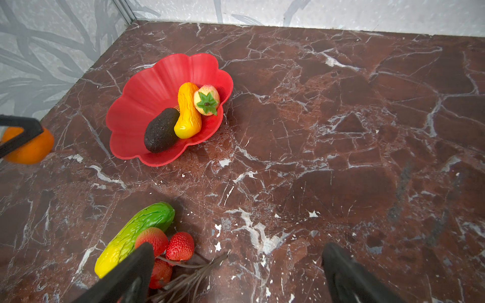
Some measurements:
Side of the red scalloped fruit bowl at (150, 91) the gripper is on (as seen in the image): right
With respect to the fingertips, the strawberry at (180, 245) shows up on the left side of the frame.
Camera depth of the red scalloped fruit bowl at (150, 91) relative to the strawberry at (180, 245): farther.
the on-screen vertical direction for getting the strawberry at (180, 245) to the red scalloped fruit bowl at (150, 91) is up
